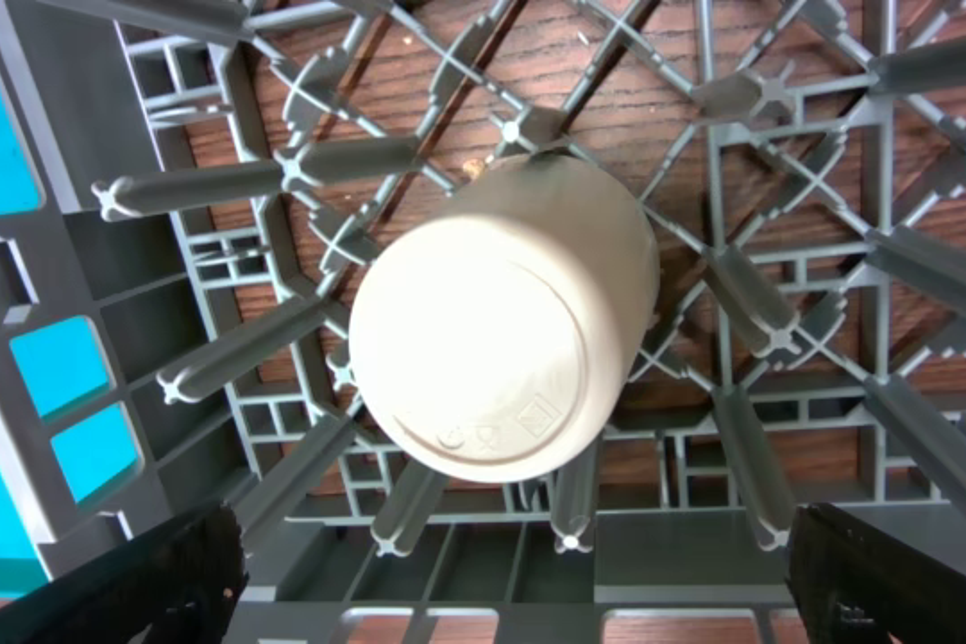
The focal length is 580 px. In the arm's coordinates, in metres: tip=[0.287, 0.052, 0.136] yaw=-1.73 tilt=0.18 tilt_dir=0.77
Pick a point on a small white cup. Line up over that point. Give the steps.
Small white cup: at (485, 340)
Where the gripper would land: (530, 461)
Offset right in the image ≈ -0.009 m
Offset up in the image ≈ 0.024 m
Image right, in the arm's axes = (cos(yaw), sin(yaw)) = (cos(-1.73), sin(-1.73)) = (-0.159, -0.987)
Image up, in the arm's axes = (-sin(yaw), cos(yaw)) = (0.987, -0.159)
Move = offset right * image right + offset up * image up = -0.009 * (-0.159, -0.987) + 0.024 * (0.987, -0.159) = (0.025, 0.005) m
Target = tip + move = (0.287, 0.052) + (0.025, 0.005) = (0.312, 0.057) m
Length of the move = sqrt(0.025^2 + 0.005^2) = 0.025 m
Lined up before the move (within 0.02 m)? 0.025 >= 0.02, so no
